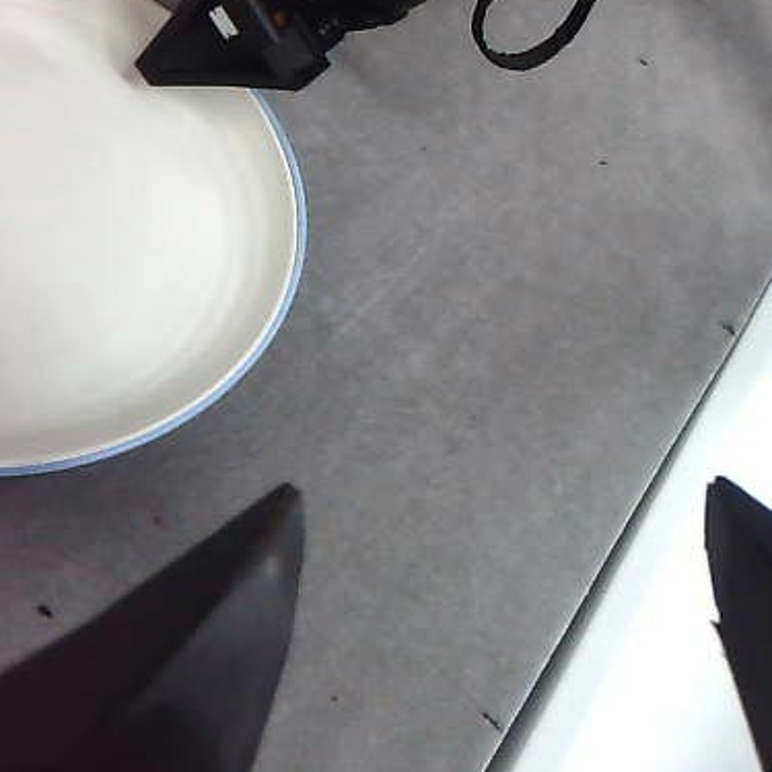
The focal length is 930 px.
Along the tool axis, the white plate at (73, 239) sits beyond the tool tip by 21.7cm.
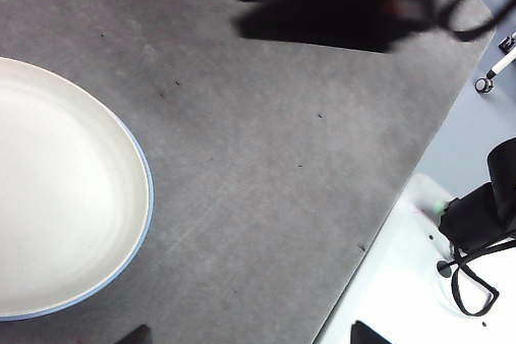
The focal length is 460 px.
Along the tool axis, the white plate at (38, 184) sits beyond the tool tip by 23.0cm.
